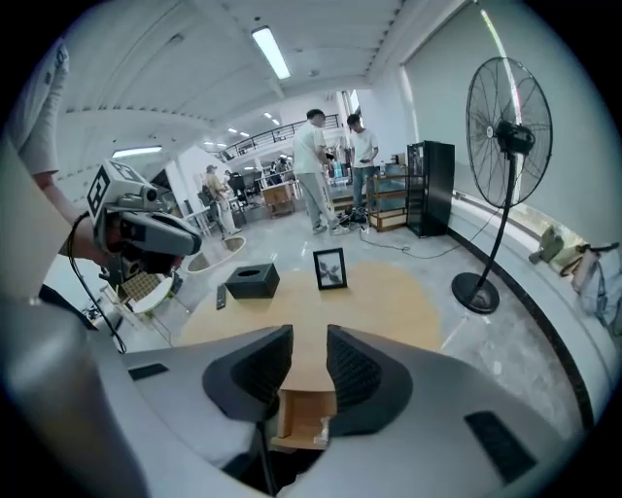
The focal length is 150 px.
From the lens, the surface at (318, 131) is about 1.58 m away.
The real-world distance between the surface at (297, 165) and the surface at (318, 131) is approximately 0.52 m.
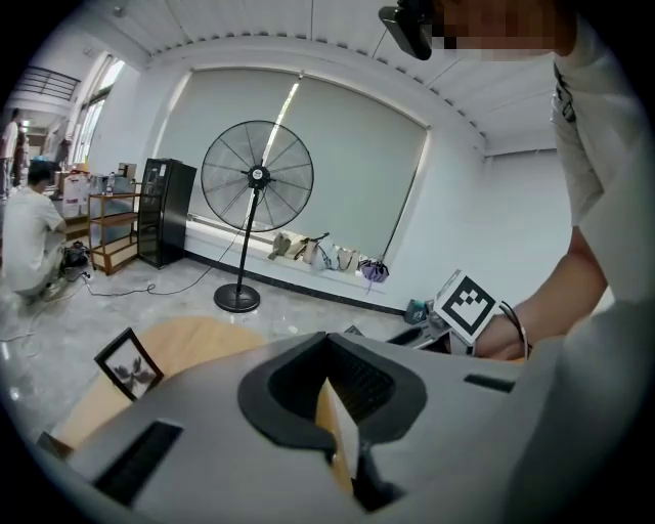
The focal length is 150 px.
From the lens, the surface at (301, 235) is about 1.80 m away.
The real-world distance between the surface at (289, 326) and the surface at (259, 217) is approximately 0.92 m.
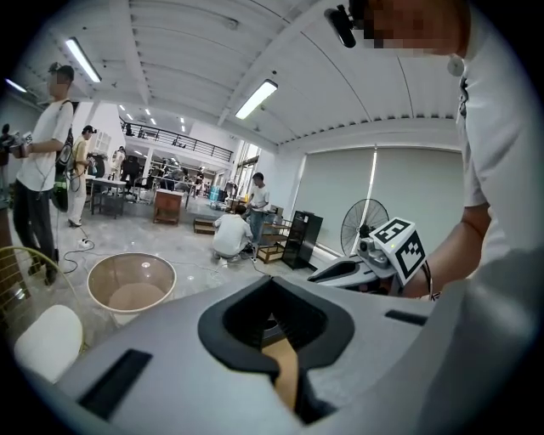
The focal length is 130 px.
From the lens, the surface at (223, 234) is about 1.80 m away.
The real-world distance between the surface at (228, 221) and the surface at (333, 166) is approximately 2.45 m.
